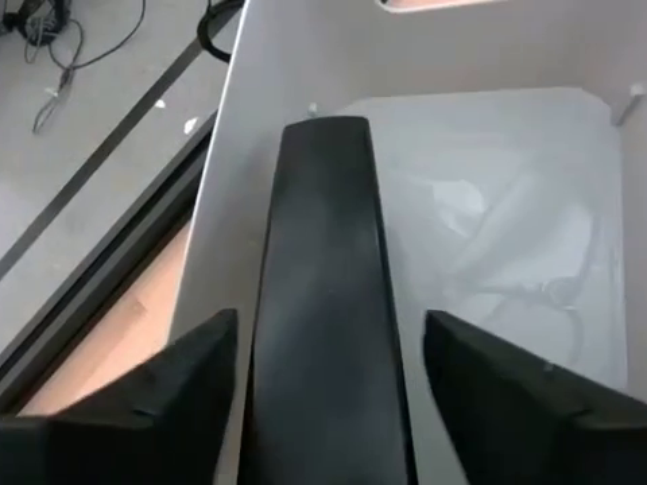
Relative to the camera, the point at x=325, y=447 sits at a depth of 3 inches.
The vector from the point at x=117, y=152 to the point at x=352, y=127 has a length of 59 inches.
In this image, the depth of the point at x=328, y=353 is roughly 4 inches.
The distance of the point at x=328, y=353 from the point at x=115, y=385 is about 2 inches.
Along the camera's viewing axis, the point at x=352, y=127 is 5 inches out.
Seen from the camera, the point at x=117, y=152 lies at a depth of 57 inches.
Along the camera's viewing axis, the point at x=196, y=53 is 58 inches out.
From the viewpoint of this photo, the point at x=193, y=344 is 3 inches away.
